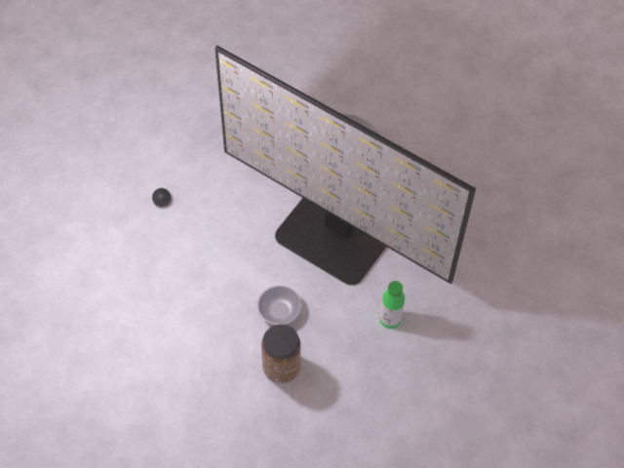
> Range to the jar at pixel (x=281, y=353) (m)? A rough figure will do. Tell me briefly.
Somewhere near 2.3 metres.
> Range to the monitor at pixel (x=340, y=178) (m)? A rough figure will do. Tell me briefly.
Somewhere near 2.3 metres.
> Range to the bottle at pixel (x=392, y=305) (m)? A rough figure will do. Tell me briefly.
Somewhere near 2.4 metres.
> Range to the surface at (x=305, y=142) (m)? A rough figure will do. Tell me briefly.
Somewhere near 2.3 metres.
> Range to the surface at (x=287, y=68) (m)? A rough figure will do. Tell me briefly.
Somewhere near 2.8 metres.
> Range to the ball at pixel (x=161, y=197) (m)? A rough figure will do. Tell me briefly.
Somewhere near 2.6 metres.
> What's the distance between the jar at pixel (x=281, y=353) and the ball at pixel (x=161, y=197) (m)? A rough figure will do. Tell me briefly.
Roughly 0.5 metres in a straight line.
